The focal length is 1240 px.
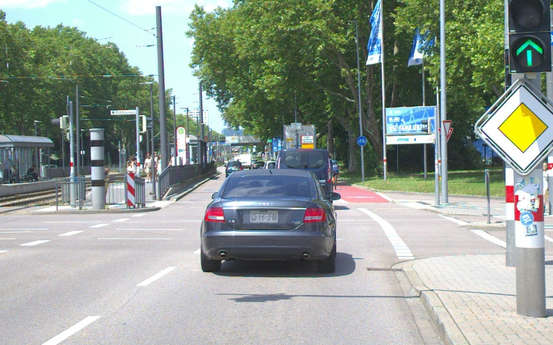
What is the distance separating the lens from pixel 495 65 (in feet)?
176

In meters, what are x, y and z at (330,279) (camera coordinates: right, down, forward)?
(0.70, 1.39, 16.19)

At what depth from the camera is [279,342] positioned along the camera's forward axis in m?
10.7

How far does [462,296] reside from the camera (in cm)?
1350

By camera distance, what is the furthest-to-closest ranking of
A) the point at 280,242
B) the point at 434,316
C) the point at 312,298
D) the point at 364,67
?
1. the point at 364,67
2. the point at 280,242
3. the point at 312,298
4. the point at 434,316

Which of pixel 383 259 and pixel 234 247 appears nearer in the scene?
pixel 234 247

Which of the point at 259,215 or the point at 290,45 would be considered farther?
the point at 290,45

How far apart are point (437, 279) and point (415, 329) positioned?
4856 mm

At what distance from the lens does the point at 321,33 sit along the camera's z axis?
243 feet

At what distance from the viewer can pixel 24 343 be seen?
1044 cm

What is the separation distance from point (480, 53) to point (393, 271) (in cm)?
3781

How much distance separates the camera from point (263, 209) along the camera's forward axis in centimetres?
1567

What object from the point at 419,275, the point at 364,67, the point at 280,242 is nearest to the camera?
the point at 280,242

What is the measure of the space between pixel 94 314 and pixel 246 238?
3567 mm

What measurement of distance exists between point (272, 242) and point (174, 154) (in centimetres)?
4455

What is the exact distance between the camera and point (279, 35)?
74468mm

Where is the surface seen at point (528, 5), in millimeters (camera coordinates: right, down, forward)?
(10935, -7203, 53579)

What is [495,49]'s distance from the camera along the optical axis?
54.7 meters

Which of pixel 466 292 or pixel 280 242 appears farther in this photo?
pixel 280 242

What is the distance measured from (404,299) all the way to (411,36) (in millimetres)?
64979

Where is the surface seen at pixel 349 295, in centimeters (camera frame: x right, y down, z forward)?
(84, 142, 1430)

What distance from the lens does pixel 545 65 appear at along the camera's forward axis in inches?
2113

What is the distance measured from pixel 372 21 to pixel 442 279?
63967 mm
